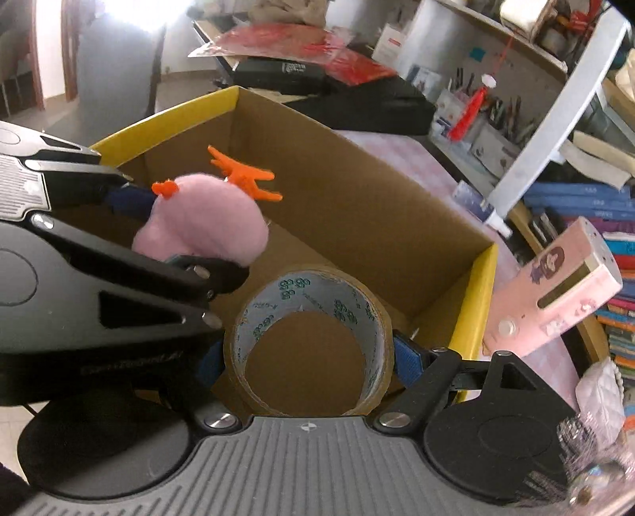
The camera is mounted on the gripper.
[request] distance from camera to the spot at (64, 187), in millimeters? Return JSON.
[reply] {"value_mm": 90}
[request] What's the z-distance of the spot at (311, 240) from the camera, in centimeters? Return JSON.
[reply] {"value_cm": 28.0}
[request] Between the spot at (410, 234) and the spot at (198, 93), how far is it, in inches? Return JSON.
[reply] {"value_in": 91.7}
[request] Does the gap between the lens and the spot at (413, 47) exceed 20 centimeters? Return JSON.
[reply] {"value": true}
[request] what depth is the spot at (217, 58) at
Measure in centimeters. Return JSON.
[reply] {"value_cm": 55.5}
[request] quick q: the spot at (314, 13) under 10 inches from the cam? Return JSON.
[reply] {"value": false}
